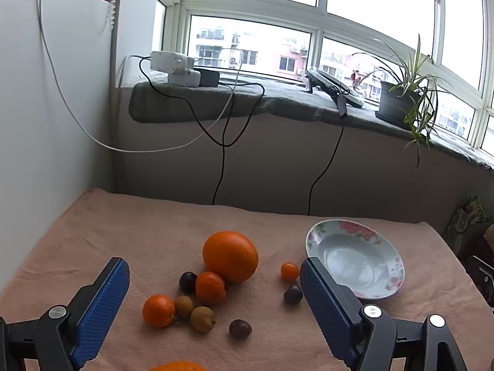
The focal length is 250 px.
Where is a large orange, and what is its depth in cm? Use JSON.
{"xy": [230, 253], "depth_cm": 29.4}
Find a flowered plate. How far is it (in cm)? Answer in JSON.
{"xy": [361, 260], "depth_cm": 35.9}
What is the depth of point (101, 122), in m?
0.496
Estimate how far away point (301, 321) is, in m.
0.267
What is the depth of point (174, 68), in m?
0.503
